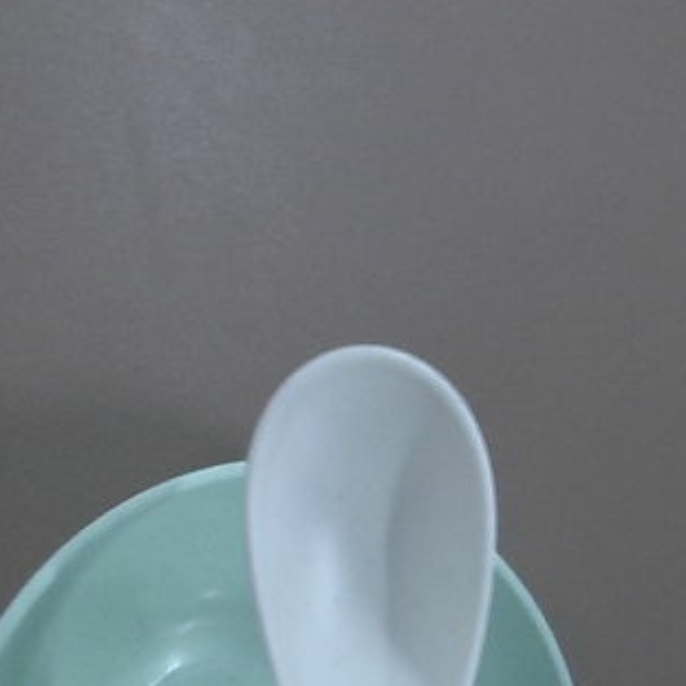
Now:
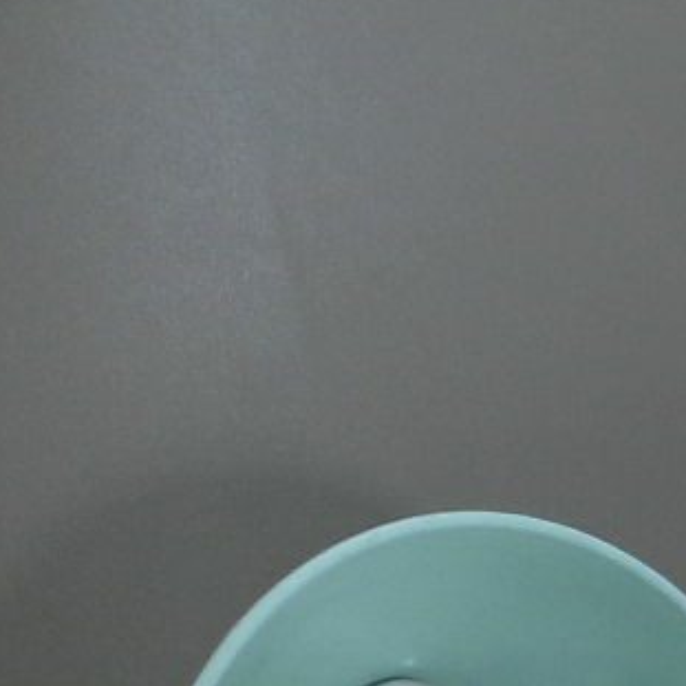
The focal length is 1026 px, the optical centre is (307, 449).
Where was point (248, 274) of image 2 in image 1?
[94, 212]
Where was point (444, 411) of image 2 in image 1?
[288, 348]
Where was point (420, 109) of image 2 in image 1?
[277, 40]
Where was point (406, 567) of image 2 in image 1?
[217, 511]
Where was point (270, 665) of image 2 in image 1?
[86, 601]
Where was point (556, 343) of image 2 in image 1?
[404, 280]
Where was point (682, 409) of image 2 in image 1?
[524, 345]
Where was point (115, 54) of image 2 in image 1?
out of view
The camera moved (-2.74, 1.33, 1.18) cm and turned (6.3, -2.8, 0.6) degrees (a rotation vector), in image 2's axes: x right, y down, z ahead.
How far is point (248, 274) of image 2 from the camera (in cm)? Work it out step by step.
Match in image 1: (94, 212)
Lens distortion: small
Corrected for the turn = (94, 212) rotated by (-6.3, 2.8, -0.6) degrees = (148, 332)
Shift in x = 148 - 248 = -100 px
Pixels from centre = 148 - 307 = -159 px
Depth = (focal length · move right - pixels from centre · move ahead) / shift = (1026 · (-2.74) - (-159) · 1.18) / (-100) = (-2811.24 - (-187.62)) / (-100) = -2623.62 / (-100) = 26.2 cm
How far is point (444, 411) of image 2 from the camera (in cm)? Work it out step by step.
Match in image 1: (288, 348)
Lens distortion: small
Corrected for the turn = (288, 348) rotated by (-6.3, 2.8, -0.6) degrees = (338, 461)
Shift in x = 338 - 444 = -106 px
Pixels from centre = 338 - 307 = 31 px
Depth = (focal length · move right - pixels from centre · move ahead) / shift = (1026 · (-2.74) - 31 · 1.18) / (-106) = (-2811.24 - 36.58) / (-106) = -2847.82 / (-106) = 26.9 cm
